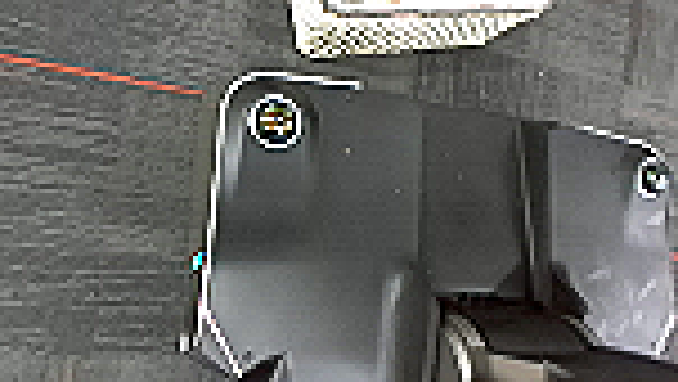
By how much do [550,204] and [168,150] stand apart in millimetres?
563

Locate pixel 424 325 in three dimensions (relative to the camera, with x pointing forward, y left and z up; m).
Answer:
(0.408, -0.088, -0.139)

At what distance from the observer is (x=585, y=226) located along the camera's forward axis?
1.772 feet

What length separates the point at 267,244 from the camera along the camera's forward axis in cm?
40.2

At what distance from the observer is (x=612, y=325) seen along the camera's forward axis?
536 millimetres

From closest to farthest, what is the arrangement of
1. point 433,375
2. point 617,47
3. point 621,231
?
point 433,375 → point 621,231 → point 617,47

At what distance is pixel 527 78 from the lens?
0.86m

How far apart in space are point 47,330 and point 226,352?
0.39m

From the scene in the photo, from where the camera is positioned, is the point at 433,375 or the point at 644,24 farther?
the point at 644,24

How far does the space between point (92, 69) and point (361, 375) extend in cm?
57.0

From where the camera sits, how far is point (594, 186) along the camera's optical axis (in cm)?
55.4

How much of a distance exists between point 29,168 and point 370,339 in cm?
53.7

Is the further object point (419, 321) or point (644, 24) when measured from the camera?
point (644, 24)

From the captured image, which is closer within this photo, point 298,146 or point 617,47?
point 298,146

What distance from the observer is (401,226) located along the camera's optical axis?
0.45 metres

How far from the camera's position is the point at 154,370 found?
0.64 m

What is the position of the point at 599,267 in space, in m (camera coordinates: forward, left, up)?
(0.539, -0.354, -0.104)

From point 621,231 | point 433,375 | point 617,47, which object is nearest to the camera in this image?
point 433,375

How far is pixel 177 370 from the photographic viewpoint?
646 millimetres

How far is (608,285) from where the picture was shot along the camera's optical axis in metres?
0.54

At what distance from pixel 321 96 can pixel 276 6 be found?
1.086 ft

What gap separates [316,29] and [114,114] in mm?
329

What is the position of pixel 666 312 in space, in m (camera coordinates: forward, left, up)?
(0.572, -0.476, -0.176)
